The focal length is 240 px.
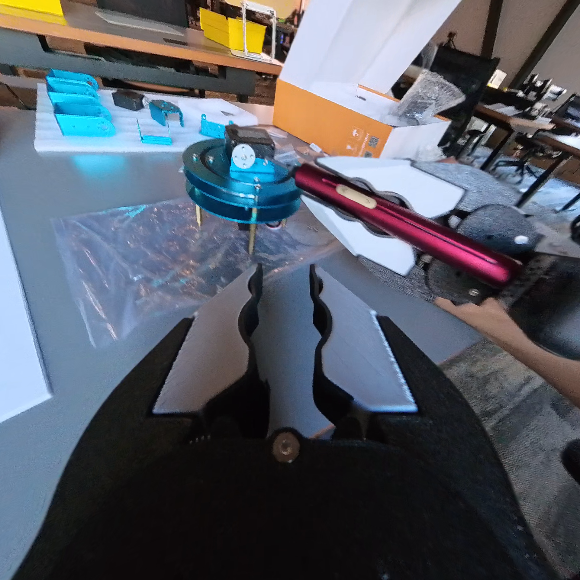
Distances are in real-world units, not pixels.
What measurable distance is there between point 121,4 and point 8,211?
1.975 m

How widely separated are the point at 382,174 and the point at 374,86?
72.6 cm

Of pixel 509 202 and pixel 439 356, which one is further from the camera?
pixel 439 356

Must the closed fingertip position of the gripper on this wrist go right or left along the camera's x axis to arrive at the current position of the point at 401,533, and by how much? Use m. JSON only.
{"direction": "right", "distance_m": 0.019}

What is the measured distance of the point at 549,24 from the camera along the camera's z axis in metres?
4.045

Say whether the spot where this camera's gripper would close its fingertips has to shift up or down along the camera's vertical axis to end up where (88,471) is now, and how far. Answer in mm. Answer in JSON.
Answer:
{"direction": "down", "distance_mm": 53}

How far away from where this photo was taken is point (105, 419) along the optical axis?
0.198 feet

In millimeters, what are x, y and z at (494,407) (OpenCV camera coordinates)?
(901, 515, 1071)

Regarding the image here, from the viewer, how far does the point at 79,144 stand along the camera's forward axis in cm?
33.4

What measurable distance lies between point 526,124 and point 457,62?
2.595 ft

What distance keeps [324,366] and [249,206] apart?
17.4cm

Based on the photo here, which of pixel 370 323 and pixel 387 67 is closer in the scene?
pixel 370 323

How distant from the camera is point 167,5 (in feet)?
4.591

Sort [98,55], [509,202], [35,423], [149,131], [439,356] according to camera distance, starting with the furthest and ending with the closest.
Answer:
[98,55] > [149,131] > [439,356] > [509,202] > [35,423]

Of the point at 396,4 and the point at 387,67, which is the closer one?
the point at 396,4

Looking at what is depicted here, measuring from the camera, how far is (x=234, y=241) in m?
0.272

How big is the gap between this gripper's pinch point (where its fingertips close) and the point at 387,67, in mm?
788

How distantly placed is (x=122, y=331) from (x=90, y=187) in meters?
0.214

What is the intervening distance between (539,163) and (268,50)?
426.1cm

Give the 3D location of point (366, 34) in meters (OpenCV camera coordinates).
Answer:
(0.173, -0.580, 0.553)

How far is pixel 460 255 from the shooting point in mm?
154

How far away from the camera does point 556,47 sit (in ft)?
13.314

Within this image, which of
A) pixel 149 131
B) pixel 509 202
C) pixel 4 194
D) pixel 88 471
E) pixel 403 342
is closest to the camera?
pixel 88 471

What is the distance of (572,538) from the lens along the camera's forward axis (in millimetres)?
802

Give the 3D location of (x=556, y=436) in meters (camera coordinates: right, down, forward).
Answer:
(1.137, 0.623, 1.038)

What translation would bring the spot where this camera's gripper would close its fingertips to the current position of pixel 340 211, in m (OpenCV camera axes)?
(0.039, -0.046, 0.035)

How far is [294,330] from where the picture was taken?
0.213 m
